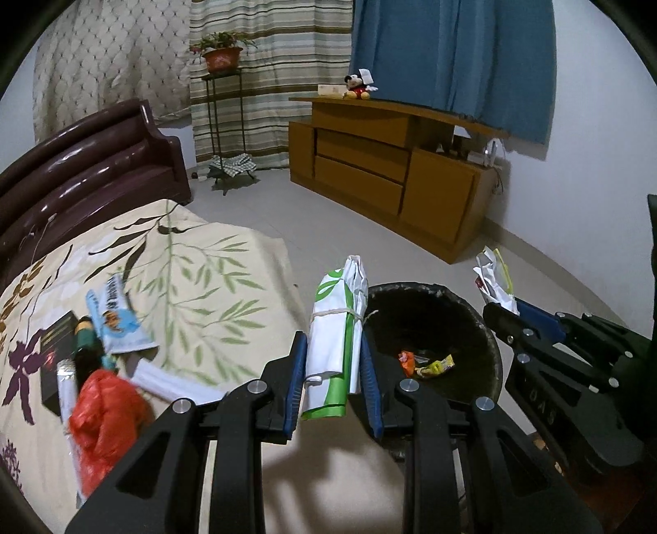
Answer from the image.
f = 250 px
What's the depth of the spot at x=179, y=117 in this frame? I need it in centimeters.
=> roughly 161.0 cm
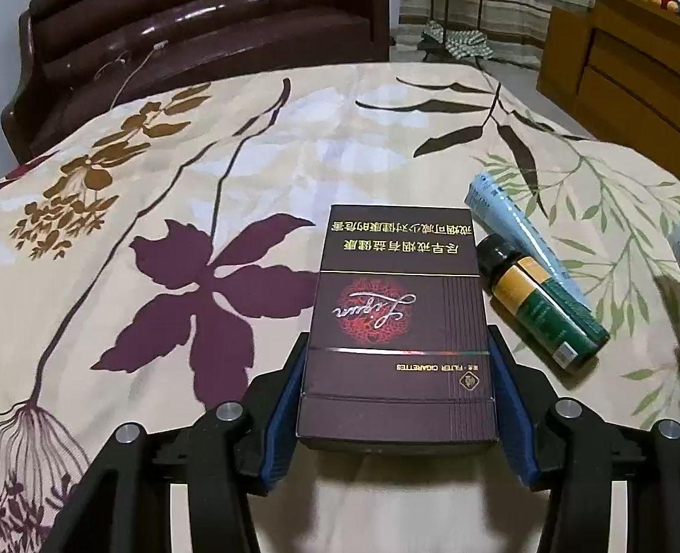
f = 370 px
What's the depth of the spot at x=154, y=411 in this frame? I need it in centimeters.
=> roughly 13.4 cm
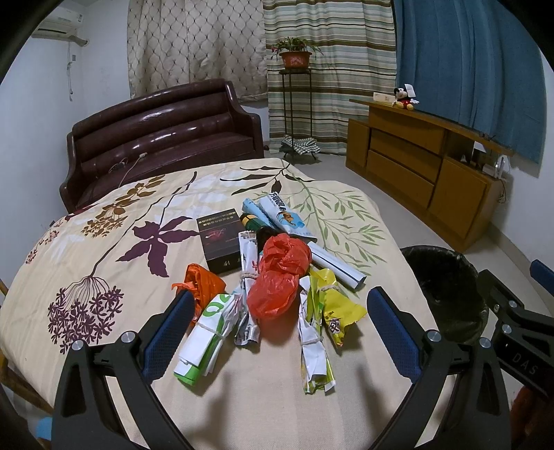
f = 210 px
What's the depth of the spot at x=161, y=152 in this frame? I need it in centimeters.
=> roughly 164.1 cm
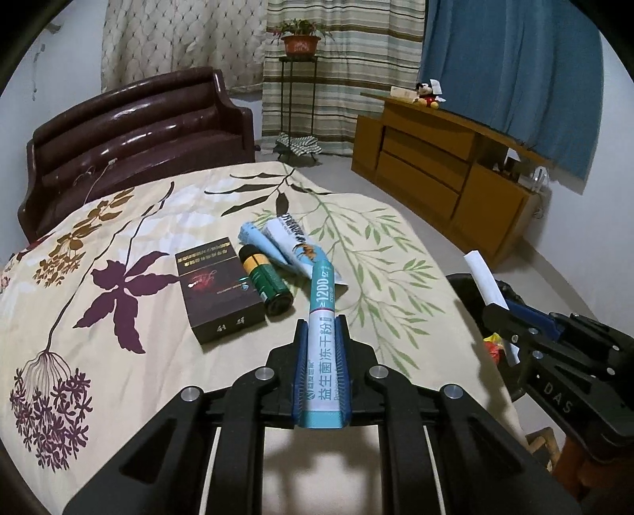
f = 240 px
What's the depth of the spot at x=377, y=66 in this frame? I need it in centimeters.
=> roughly 149.5 cm
